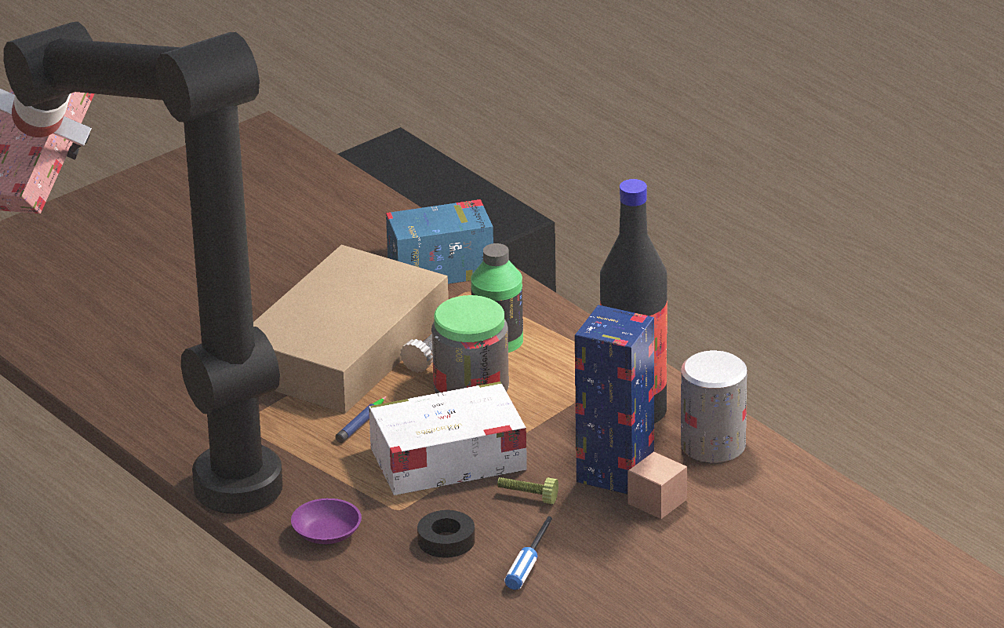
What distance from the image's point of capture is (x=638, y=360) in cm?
440.6

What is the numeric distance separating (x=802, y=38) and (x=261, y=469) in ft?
9.844

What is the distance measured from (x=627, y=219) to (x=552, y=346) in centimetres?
31.5

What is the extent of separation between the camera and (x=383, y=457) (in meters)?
4.512

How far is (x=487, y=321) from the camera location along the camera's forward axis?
459.6 cm

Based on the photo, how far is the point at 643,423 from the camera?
446.9 cm

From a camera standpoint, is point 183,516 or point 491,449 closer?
point 491,449

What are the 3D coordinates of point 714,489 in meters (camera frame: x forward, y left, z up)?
(4.491, -0.239, -0.197)

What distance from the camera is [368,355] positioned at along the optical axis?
4.643 metres

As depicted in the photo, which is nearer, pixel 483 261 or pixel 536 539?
pixel 536 539

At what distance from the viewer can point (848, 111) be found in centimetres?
706.0

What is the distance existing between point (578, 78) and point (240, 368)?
2.869 metres

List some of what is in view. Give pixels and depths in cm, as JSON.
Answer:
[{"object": "box", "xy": [613, 396], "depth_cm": 442.1}, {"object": "jar", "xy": [469, 344], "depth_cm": 458.7}]

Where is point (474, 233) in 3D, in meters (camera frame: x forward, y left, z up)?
(4.833, 0.033, 0.097)

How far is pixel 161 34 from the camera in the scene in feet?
24.105

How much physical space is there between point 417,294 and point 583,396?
0.369 m

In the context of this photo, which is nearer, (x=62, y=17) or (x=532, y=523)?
(x=532, y=523)

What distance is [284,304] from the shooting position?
4721mm
